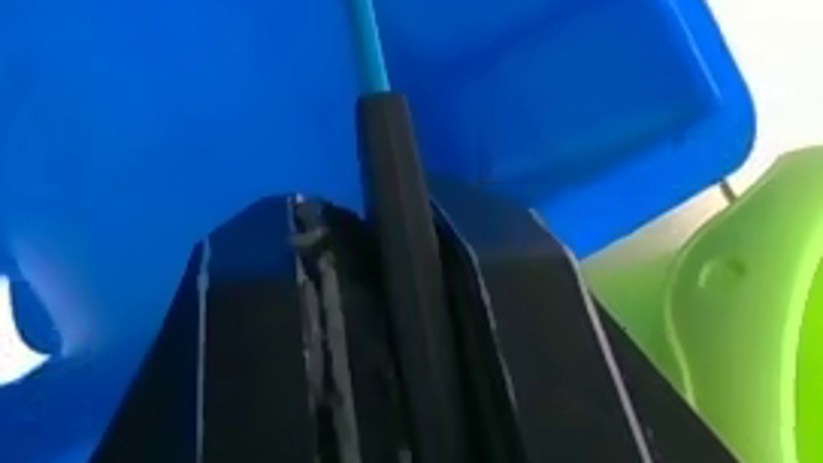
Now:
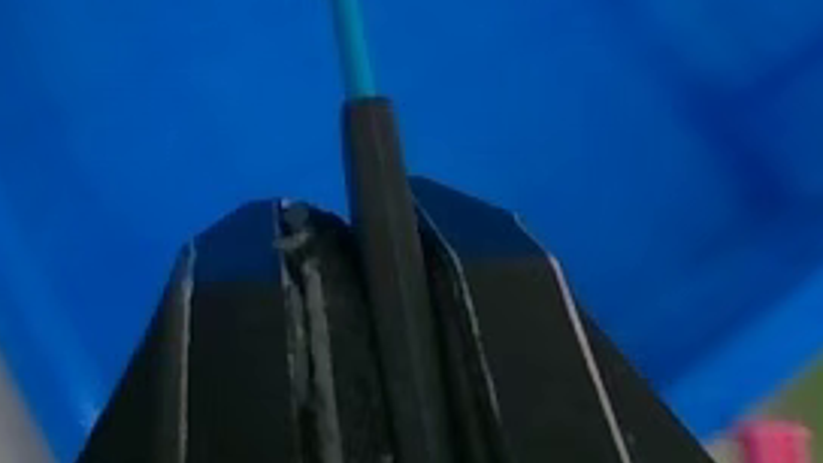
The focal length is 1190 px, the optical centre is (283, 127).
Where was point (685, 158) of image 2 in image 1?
hidden
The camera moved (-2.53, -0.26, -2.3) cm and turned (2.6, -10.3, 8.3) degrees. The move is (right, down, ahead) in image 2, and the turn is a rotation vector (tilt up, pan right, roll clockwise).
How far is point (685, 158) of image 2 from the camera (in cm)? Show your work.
Match in image 1: hidden, so can't triangulate
Estimated depth ≈ 27.4 cm
